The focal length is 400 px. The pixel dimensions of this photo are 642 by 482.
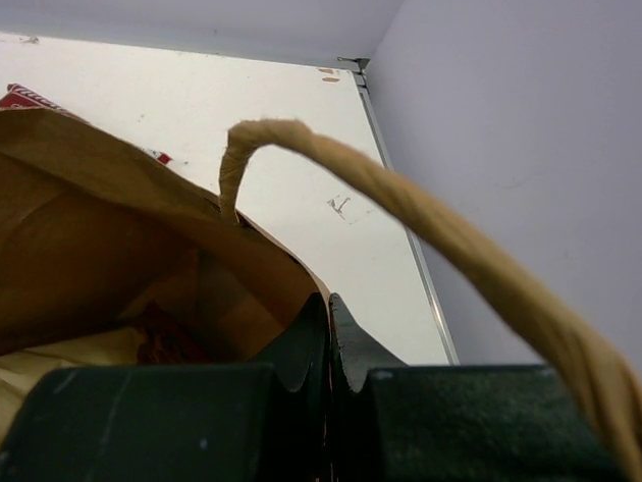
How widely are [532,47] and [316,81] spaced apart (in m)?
0.320

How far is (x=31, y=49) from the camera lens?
493 mm

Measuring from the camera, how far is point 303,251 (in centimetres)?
50.3

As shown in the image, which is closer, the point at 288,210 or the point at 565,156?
the point at 565,156

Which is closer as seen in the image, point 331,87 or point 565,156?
point 565,156

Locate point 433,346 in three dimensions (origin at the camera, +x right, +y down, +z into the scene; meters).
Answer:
(0.145, 0.137, 0.510)

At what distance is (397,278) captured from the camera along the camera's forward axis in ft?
1.750

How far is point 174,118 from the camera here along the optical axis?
52.0 cm

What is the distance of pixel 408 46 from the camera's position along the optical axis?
24.51 inches

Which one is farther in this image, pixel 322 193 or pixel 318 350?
pixel 322 193

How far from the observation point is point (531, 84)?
0.433 m

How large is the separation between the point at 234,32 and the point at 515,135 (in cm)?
43.2

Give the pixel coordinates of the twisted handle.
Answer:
(405, 199)

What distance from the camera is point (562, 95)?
402mm

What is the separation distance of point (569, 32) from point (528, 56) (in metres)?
0.047

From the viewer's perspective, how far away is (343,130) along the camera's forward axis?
2.014 feet

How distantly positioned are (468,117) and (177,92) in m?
0.386

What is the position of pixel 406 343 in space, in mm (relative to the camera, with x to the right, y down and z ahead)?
(106, 129, 497)
